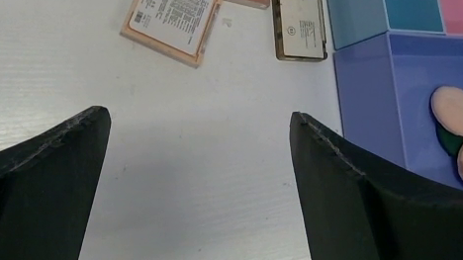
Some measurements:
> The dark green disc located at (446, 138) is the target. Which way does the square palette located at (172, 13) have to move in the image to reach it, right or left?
right
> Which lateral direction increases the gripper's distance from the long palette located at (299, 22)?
left
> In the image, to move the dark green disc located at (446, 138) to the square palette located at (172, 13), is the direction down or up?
up
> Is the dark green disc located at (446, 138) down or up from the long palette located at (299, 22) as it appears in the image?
down
